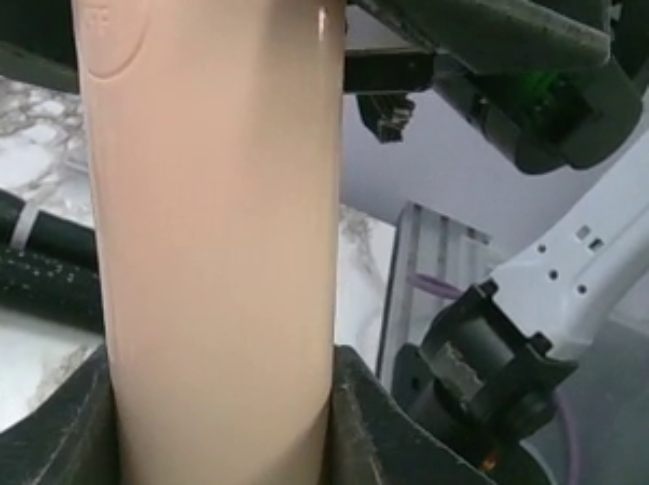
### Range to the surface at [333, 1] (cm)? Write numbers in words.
Ten centimetres

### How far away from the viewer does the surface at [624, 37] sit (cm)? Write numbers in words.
Twenty-nine centimetres

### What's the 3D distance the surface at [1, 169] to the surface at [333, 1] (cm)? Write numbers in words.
Sixty-three centimetres

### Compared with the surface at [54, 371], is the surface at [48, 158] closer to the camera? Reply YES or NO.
NO

